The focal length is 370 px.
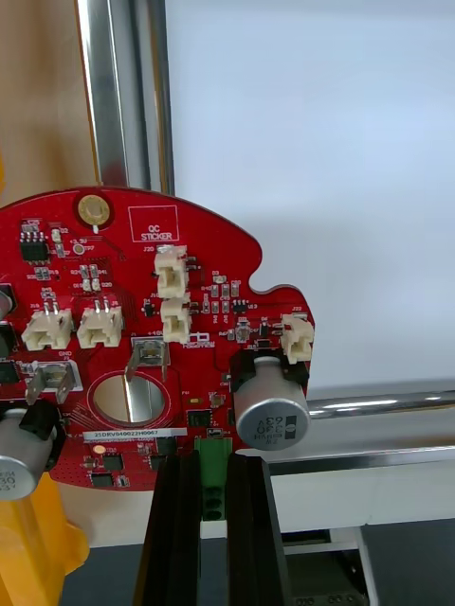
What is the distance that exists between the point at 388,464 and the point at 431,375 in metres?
0.06

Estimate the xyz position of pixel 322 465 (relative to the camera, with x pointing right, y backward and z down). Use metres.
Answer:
(0.055, -0.196, 0.091)

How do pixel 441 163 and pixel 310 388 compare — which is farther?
pixel 310 388

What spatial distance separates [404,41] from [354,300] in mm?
115

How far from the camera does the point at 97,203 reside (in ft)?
0.29

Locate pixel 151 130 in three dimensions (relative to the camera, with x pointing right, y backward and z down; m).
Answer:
(-0.027, -0.147, -0.065)

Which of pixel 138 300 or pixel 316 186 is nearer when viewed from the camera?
pixel 138 300

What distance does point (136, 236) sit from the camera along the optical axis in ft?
0.30

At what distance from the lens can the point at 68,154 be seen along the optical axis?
0.16 m

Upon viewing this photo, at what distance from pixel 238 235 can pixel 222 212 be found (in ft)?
0.26

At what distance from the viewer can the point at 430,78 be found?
15.5cm

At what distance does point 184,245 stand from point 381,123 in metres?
0.12

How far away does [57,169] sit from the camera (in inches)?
6.32

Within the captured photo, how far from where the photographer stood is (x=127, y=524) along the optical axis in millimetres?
247

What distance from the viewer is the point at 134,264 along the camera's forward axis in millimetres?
95

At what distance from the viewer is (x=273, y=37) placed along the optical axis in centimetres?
14.5

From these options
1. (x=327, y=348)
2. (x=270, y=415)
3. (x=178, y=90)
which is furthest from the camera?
(x=327, y=348)

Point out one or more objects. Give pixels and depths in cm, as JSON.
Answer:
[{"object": "round red circuit board", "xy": [142, 350], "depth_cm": 10.5}]
